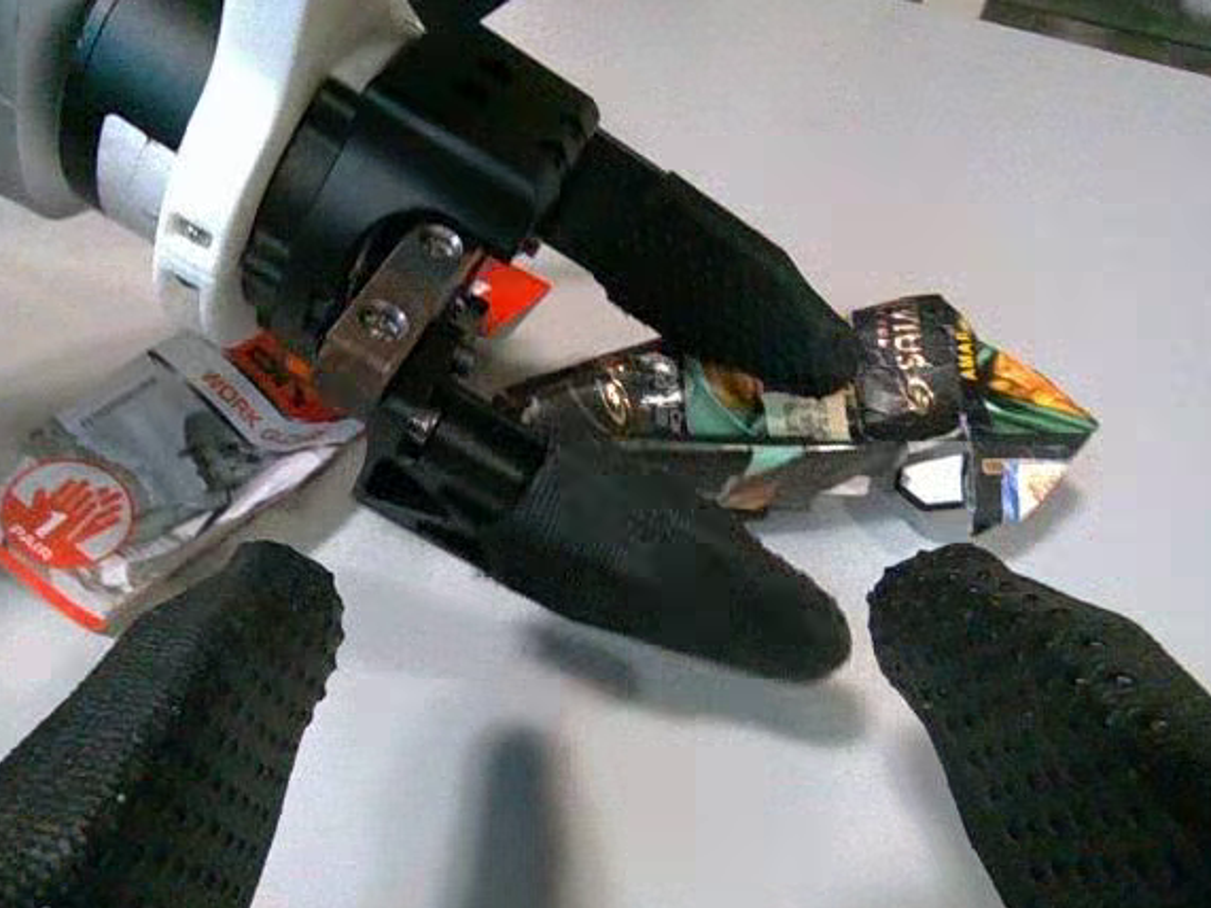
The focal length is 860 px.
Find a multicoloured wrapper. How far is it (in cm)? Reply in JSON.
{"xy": [944, 418], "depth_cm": 16.9}
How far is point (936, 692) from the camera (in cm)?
9.2
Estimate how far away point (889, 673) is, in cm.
10.5
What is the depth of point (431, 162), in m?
0.12
